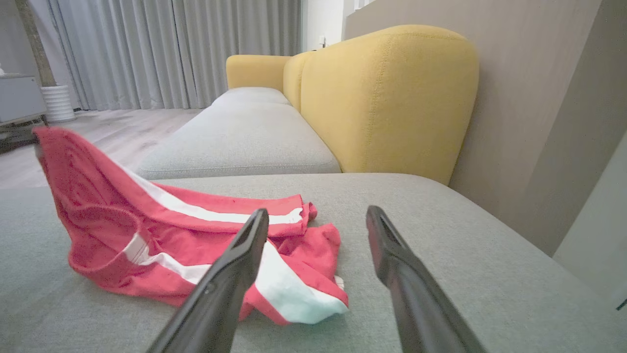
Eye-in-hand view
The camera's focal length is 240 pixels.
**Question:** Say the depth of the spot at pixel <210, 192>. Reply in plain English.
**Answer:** Depth: 0.389 metres.

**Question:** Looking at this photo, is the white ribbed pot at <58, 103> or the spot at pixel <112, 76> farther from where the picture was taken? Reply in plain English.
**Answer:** The spot at pixel <112, 76> sits farther back.

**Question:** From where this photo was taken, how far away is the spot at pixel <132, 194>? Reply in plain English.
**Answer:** About 0.264 metres.

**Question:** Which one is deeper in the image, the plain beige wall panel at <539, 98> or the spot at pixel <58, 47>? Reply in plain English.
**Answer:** The spot at pixel <58, 47> is the farther one.

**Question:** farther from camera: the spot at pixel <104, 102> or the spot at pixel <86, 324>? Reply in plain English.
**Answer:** Farther: the spot at pixel <104, 102>

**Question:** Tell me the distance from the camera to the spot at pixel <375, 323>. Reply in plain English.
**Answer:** Approximately 0.210 metres.

